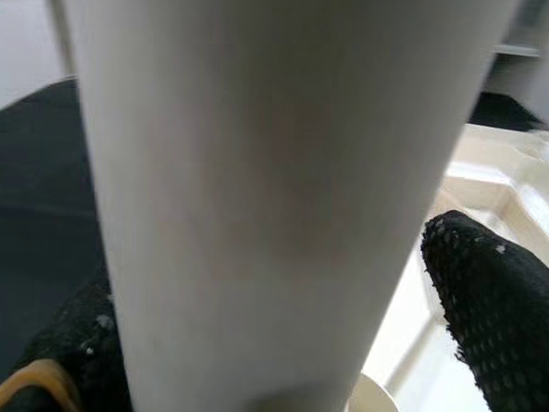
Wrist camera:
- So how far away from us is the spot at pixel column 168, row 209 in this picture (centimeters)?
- approximately 5 centimeters
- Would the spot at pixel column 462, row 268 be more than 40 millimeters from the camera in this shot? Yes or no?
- yes
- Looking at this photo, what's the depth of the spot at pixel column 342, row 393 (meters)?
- approximately 0.07 meters
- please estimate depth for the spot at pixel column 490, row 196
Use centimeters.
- approximately 41 centimeters
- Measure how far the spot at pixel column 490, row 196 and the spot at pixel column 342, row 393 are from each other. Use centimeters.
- approximately 41 centimeters
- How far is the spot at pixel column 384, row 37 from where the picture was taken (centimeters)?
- approximately 4 centimeters
